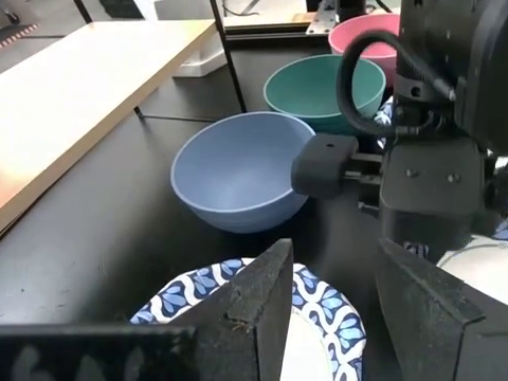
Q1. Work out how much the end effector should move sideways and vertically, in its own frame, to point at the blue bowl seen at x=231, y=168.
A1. 9.4 cm to the left, 5.1 cm down

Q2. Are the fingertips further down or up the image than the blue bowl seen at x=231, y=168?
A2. Down

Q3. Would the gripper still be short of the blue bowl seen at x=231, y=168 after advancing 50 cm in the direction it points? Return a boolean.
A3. False

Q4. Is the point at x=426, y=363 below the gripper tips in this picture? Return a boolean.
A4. True

